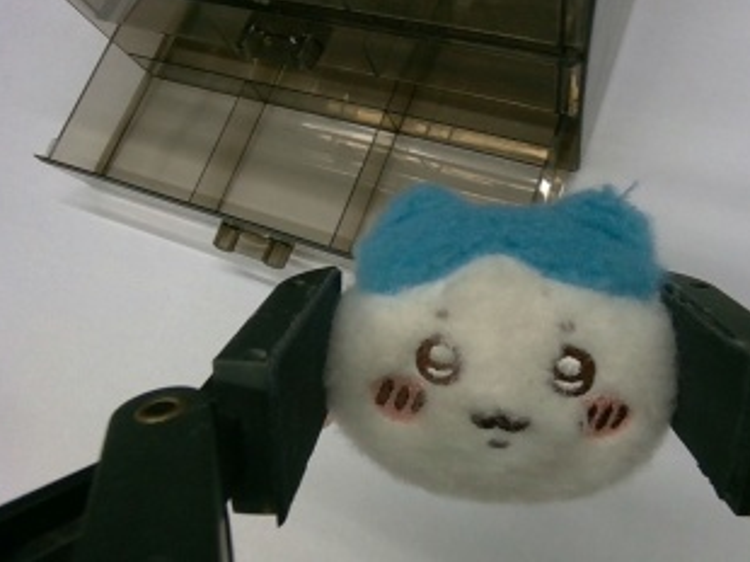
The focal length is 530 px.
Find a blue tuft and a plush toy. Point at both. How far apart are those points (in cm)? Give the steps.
Blue tuft: pixel (581, 238), depth: about 7.0 cm
Plush toy: pixel (502, 364), depth: about 6.7 cm
Offset across the image: about 1.9 cm
Depth offset = 7.0 - 6.7 = 0.3 cm
Total distance = sqrt(offset across the image^2 + depth offset^2) = sqrt(1.9^2 + 0.3^2) = 1.9 cm
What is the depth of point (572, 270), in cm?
6.8
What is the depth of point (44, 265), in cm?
25.5
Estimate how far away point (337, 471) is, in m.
0.198
